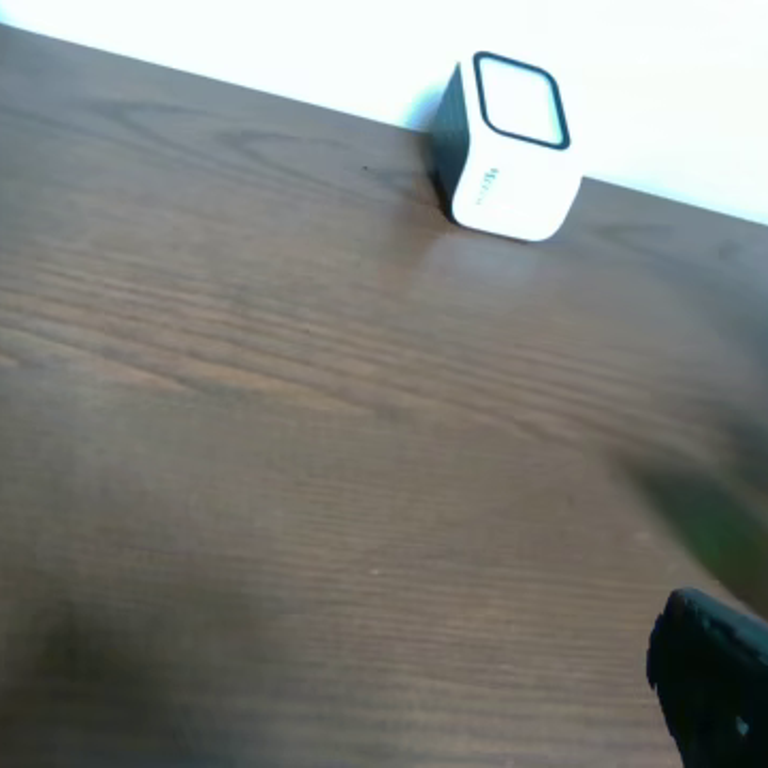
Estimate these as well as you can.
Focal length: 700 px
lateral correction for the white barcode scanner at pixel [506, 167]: right
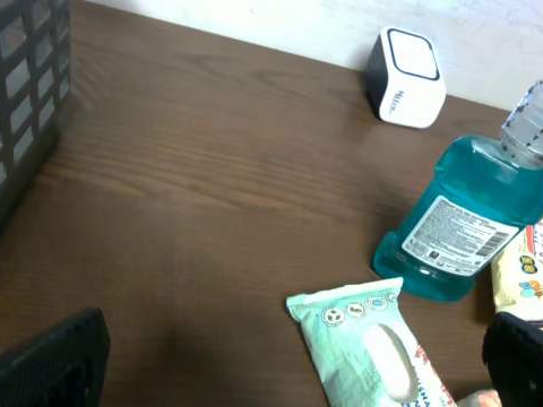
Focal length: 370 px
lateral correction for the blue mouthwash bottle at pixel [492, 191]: right
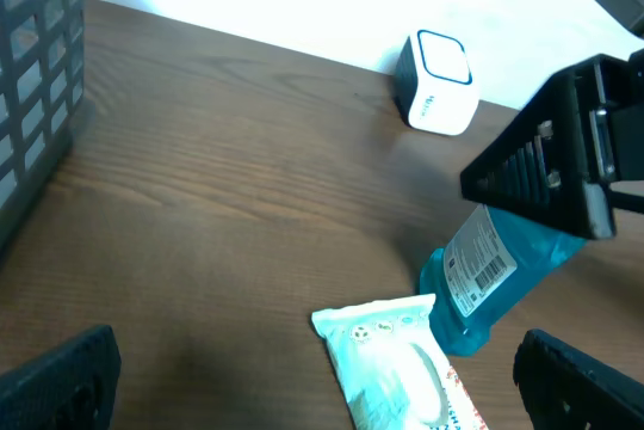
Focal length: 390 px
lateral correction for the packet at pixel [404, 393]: right
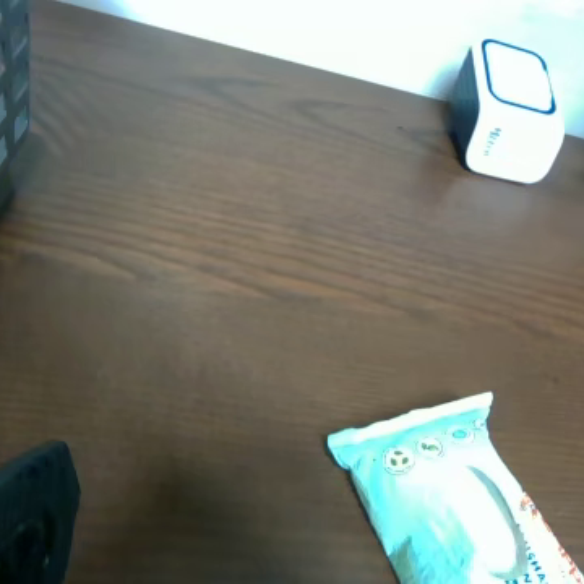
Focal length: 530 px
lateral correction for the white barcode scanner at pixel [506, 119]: right
